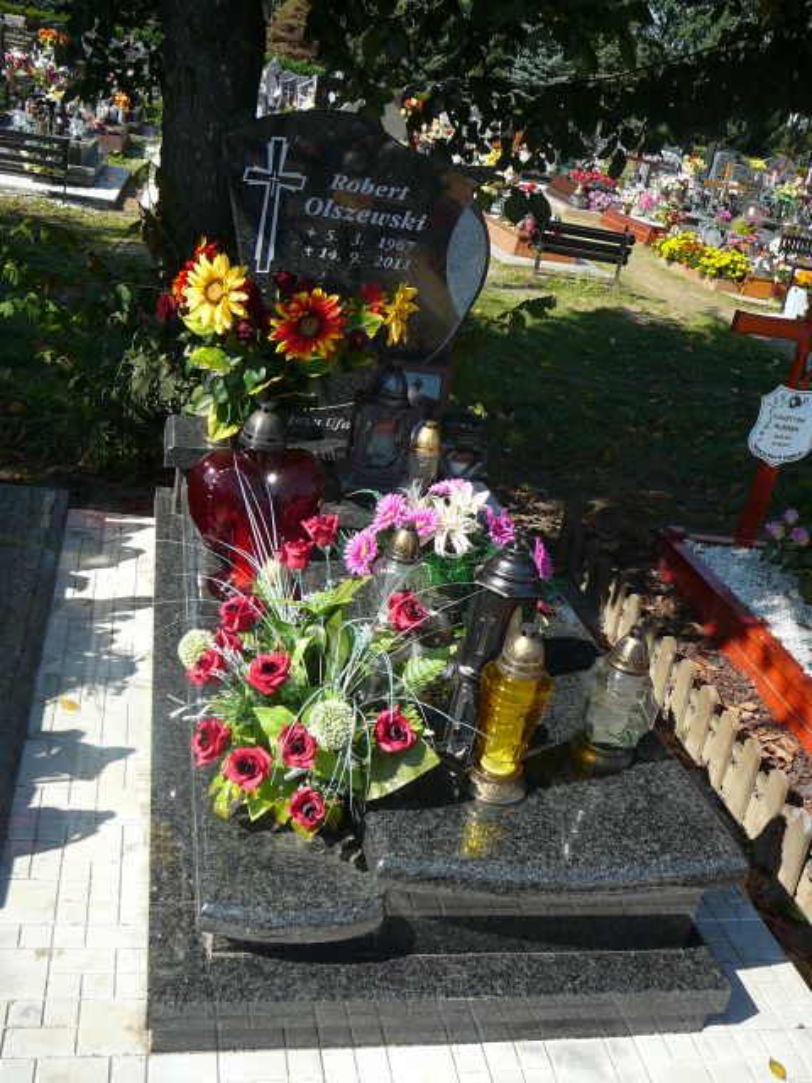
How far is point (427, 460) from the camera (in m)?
3.149
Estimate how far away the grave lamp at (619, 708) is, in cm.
202.2
